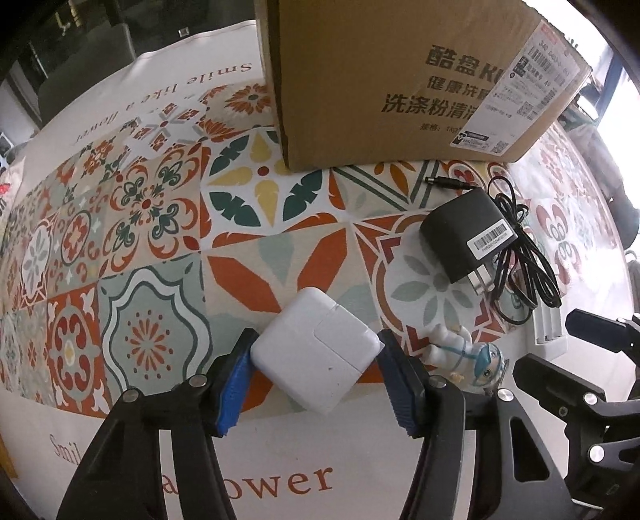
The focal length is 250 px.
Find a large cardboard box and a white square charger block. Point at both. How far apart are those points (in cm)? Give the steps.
Large cardboard box: at (367, 80), depth ~ 8.9 cm
White square charger block: at (316, 349), depth ~ 9.6 cm
Gap in the image plane ~ 12.4 cm
Depth gap = 9.6 - 8.9 = 0.7 cm
Total distance = sqrt(gap in the image plane**2 + depth gap**2) = sqrt(12.4**2 + 0.7**2) = 12.4 cm
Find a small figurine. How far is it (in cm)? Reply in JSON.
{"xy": [479, 365], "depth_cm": 10.1}
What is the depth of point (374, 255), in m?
0.141
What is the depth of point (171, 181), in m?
0.152
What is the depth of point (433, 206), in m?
0.154
